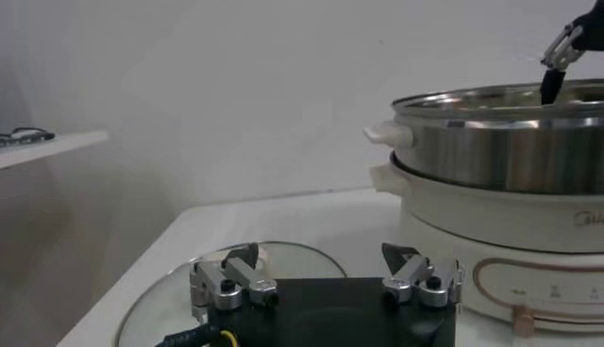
- 17 centimetres: is the steamer located at [500, 160] farther than that from the camera? True or false?
- True
- Depth estimate for the surface at [7, 131], please. Answer in centimeters.
- 71.2 centimetres
- Of the surface at [170, 93] and the surface at [209, 243], which lies nearer to the camera?
- The surface at [209, 243]
